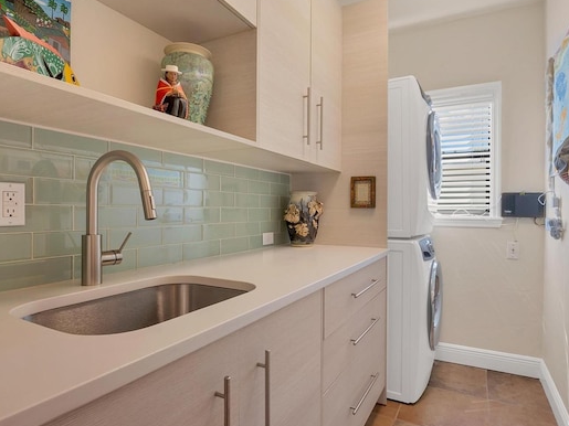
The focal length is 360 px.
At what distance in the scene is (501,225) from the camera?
2.64 metres

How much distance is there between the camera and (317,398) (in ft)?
3.82

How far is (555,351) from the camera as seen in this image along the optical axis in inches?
83.1

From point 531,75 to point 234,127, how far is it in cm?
238

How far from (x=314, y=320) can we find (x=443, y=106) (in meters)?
2.42

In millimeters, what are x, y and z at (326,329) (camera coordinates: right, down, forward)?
(143, 396, 1222)

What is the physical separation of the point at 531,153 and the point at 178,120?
2568 mm

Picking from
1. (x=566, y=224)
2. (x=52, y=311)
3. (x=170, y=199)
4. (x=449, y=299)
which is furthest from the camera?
(x=449, y=299)

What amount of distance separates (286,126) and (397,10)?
5.91 feet

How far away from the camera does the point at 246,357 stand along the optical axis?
804mm

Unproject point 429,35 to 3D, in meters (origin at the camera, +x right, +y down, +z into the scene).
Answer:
(1.16, -1.42, 2.90)

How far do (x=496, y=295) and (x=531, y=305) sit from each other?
226 mm

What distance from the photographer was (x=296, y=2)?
1.66m

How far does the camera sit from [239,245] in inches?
72.2

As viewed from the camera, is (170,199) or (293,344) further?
(170,199)

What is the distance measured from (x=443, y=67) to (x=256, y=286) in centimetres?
264

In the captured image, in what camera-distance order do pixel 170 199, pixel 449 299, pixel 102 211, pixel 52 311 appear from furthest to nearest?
1. pixel 449 299
2. pixel 170 199
3. pixel 102 211
4. pixel 52 311

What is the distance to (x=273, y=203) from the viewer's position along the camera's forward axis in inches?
84.2

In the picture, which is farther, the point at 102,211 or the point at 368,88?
the point at 368,88

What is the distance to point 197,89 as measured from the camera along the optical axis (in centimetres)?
126

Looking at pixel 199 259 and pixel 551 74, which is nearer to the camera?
pixel 199 259

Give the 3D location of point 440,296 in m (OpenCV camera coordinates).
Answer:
(1.15, 0.62, 2.65)

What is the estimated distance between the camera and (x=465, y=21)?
2.79 metres
